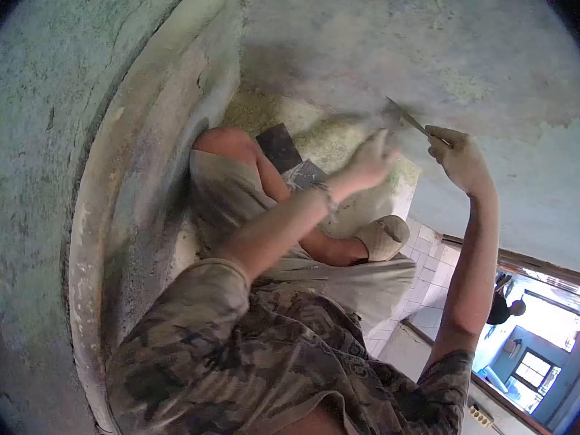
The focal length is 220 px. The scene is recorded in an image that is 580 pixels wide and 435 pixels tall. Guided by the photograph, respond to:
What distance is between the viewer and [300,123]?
0.54m

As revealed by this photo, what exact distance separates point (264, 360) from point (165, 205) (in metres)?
0.29

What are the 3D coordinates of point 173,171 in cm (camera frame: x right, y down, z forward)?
(-18.7, -7.6, 32.1)

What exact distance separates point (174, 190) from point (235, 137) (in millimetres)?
147

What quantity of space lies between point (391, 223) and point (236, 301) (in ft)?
1.48

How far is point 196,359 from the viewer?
0.14 metres

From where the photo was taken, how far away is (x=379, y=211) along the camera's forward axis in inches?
23.66

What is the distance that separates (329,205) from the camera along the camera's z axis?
0.33 metres

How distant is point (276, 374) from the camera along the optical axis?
165mm

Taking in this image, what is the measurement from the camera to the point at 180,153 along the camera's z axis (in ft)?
1.05

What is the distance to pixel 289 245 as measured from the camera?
0.34 metres

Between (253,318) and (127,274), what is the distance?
0.19 meters

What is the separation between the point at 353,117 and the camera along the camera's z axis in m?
0.49

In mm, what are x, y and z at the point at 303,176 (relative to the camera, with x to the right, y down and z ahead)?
(34, -100, 546)

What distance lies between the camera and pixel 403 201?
61.8 cm

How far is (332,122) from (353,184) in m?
0.30

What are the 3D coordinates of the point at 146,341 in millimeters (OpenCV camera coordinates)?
(-117, 102, 134)

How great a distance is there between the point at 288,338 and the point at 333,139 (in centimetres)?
49.1
